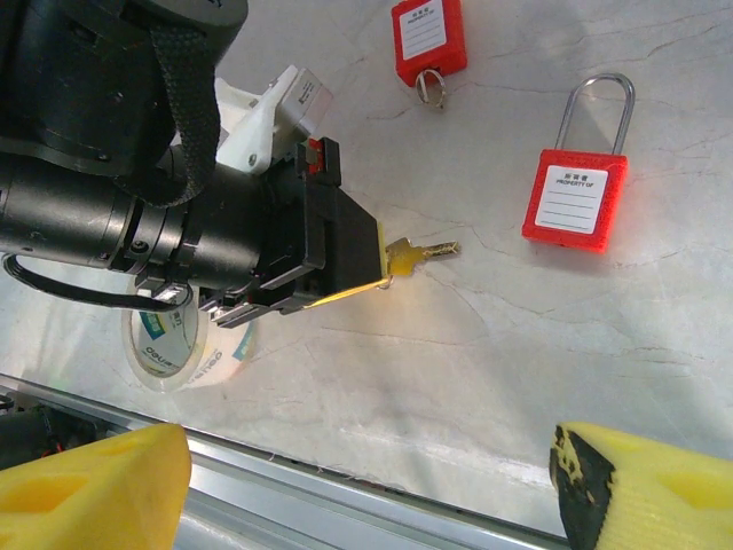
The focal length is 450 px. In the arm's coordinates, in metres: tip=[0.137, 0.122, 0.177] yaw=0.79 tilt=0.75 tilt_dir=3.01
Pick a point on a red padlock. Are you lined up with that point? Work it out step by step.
Red padlock: at (576, 196)
Going straight down, the gripper lands at: (524, 372)
Gap right in the image ≈ 0.033 m
Gap up in the image ≈ 0.086 m
Image right, in the arm's axes = (cos(yaw), sin(yaw)) = (cos(0.79), sin(0.79)) = (0.704, 0.710)
Image up, in the arm's axes = (-sin(yaw), cos(yaw)) = (-0.710, 0.704)
Move = gap right · image right + gap up · image up = 0.033 · (0.704, 0.710) + 0.086 · (-0.710, 0.704) = (-0.038, 0.084) m
New position = tip + move = (0.137, 0.122) + (-0.038, 0.084) = (0.099, 0.206) m
Distance to move = √((-0.038)² + 0.084²) = 0.092 m
Lined up (within 0.02 m)? 0.092 ≥ 0.02, so no
